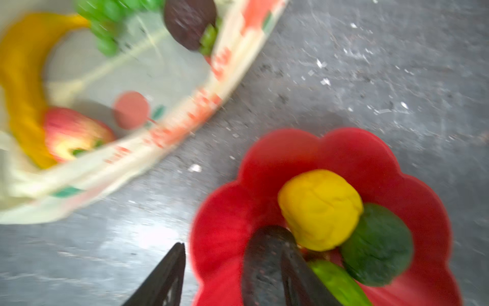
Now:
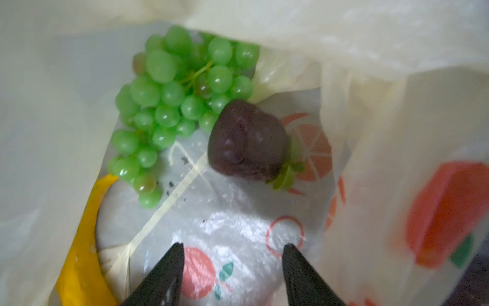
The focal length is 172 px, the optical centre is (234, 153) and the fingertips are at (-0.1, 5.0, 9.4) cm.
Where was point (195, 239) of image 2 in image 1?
[139, 88]
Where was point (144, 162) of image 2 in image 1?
[110, 13]
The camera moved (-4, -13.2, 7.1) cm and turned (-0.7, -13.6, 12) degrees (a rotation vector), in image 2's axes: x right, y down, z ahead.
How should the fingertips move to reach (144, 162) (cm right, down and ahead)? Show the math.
Same point in image 1: (110, 13)
Lens distortion: small, but non-square pixels can throw off triangulation
Depth by eye: about 14.9 cm
Right of the camera = (x - centre x) * depth / focal length = (144 - 234) * 14.9 / 172 = -7.8 cm
Down from the camera = (y - centre y) * depth / focal length = (162 - 153) * 14.9 / 172 = 0.8 cm
Offset = (right, down, depth) - fingertips = (-7.8, 0.8, 14.9) - (-0.1, 5.0, 9.4) = (-7.7, -4.2, 5.5) cm
Between the fingers? no
